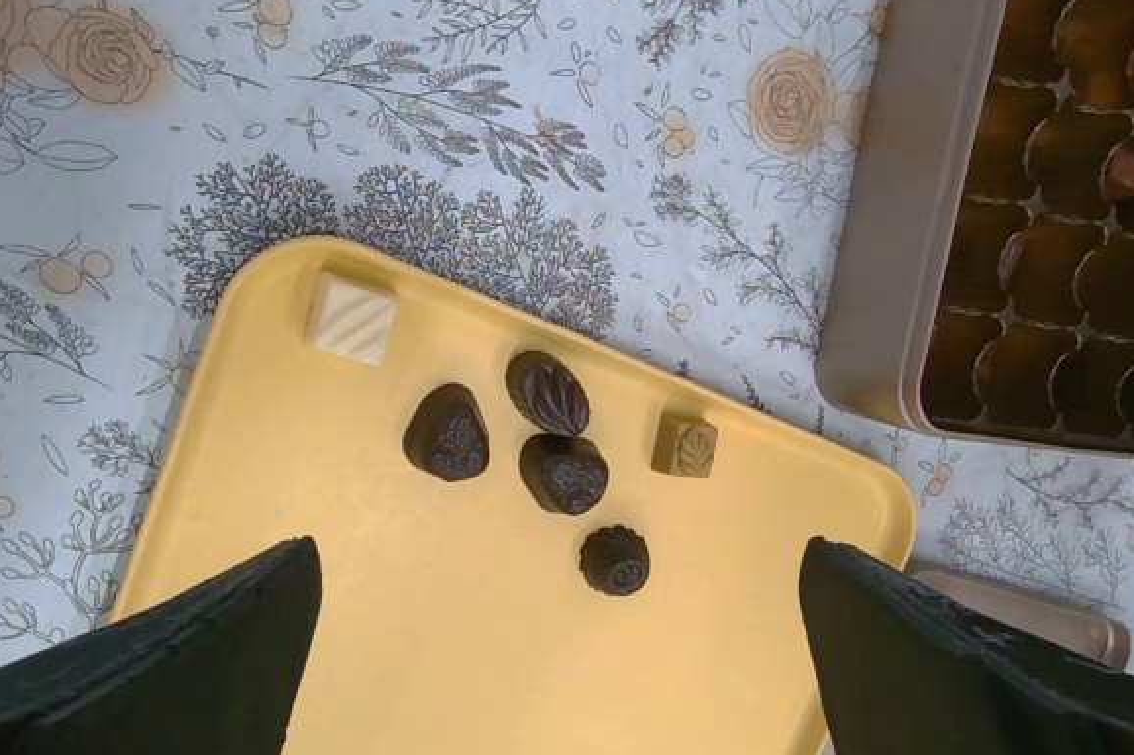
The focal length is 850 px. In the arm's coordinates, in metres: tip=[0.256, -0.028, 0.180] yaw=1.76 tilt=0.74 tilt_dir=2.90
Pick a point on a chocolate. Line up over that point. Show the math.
Chocolate: at (448, 452)
Where the gripper would land: (402, 415)
Offset right in the image: about 0.014 m
Offset up in the image: about -0.012 m
Image right, in the arm's axes = (cos(yaw), sin(yaw)) = (cos(1.76), sin(1.76)) = (-0.188, 0.982)
Image up, in the arm's axes = (-sin(yaw), cos(yaw)) = (-0.982, -0.188)
Move = offset right * image right + offset up * image up = 0.014 * (-0.188, 0.982) + (-0.012) * (-0.982, -0.188) = (0.009, 0.016) m
New position = tip + move = (0.256, -0.028) + (0.009, 0.016) = (0.265, -0.012) m
Length of the move = sqrt(0.009^2 + 0.016^2) = 0.018 m
Lined up before the move (within 0.02 m)? 0.018 < 0.02, so yes
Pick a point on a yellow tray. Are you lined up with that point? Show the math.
Yellow tray: at (558, 736)
Where the gripper would land: (402, 415)
Offset right in the image: about 0.062 m
Offset up in the image: about -0.141 m
Image right, in the arm's axes = (cos(yaw), sin(yaw)) = (cos(1.76), sin(1.76)) = (-0.188, 0.982)
Image up, in the arm's axes = (-sin(yaw), cos(yaw)) = (-0.982, -0.188)
Move = offset right * image right + offset up * image up = 0.062 * (-0.188, 0.982) + (-0.141) * (-0.982, -0.188) = (0.127, 0.087) m
New position = tip + move = (0.256, -0.028) + (0.127, 0.087) = (0.383, 0.059) m
Length of the move = sqrt(0.127^2 + 0.087^2) = 0.154 m
Lined up (within 0.02 m)? 0.154 >= 0.02, so no
